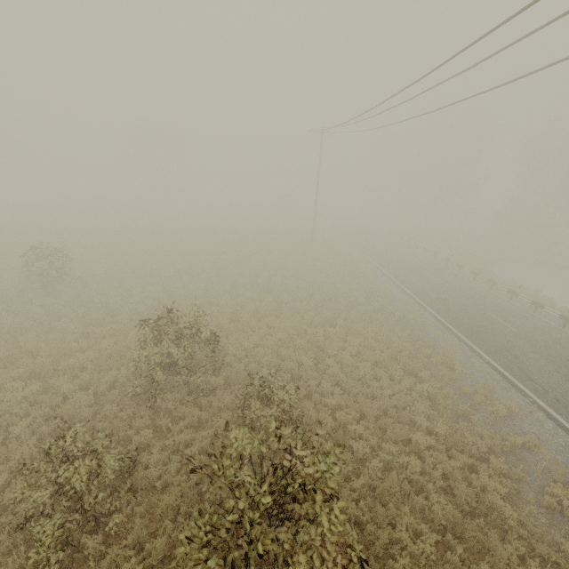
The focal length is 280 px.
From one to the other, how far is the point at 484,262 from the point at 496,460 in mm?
28590

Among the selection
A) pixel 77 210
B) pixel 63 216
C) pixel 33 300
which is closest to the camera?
pixel 33 300

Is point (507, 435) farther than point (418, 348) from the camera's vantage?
No

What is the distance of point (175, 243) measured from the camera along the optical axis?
2866 centimetres

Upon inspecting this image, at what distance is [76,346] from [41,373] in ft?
6.45

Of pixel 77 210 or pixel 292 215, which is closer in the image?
pixel 77 210

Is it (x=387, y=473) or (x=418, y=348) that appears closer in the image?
(x=387, y=473)

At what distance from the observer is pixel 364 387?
11086 millimetres

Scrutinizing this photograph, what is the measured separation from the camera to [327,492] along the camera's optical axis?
4508 mm

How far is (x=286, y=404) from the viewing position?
26.9 feet

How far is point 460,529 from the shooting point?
22.6 feet

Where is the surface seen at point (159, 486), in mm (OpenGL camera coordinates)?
(-3247, -5257, -7395)

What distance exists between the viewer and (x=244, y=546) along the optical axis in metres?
4.42

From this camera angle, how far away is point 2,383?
1018 centimetres

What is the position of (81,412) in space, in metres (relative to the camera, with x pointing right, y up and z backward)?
(-6.45, -4.08, -9.04)

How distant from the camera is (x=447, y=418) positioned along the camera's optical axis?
10398 mm

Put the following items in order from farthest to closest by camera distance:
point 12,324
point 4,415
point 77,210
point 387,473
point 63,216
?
1. point 77,210
2. point 63,216
3. point 12,324
4. point 4,415
5. point 387,473

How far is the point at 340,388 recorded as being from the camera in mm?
11453
